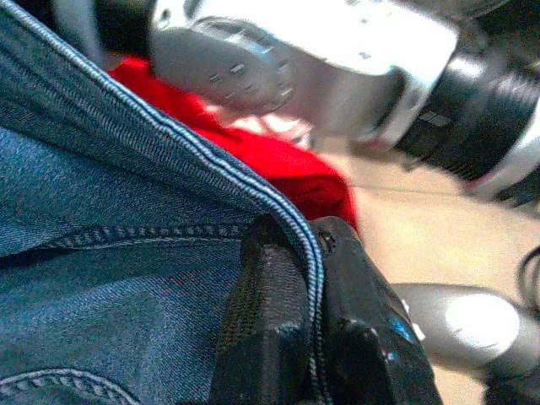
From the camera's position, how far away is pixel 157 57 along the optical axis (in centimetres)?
14.3

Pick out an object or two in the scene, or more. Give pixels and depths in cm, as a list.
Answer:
- stitched hem (253, 198): 7.8 cm

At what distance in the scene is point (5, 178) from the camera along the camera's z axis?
4.71 inches

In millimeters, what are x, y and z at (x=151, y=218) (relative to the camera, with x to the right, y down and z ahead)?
(-42, 6, 121)

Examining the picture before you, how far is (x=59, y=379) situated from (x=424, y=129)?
17.6 cm

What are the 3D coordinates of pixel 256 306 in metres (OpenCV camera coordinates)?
(-0.003, 0.018, 0.060)

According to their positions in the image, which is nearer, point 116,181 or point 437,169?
point 116,181

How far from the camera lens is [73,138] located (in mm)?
114

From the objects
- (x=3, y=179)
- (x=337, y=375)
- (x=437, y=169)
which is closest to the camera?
(x=337, y=375)

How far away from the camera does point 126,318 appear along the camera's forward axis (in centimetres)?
11.9

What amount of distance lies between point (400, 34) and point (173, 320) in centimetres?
13.6

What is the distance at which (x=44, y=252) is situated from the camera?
0.140 meters

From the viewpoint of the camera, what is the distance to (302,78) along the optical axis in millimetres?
138

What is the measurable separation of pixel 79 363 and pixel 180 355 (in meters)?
0.044

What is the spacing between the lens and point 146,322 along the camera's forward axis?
116 millimetres

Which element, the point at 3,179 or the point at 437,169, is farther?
the point at 437,169

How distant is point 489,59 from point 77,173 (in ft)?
0.541

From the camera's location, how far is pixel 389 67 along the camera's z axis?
0.432 ft
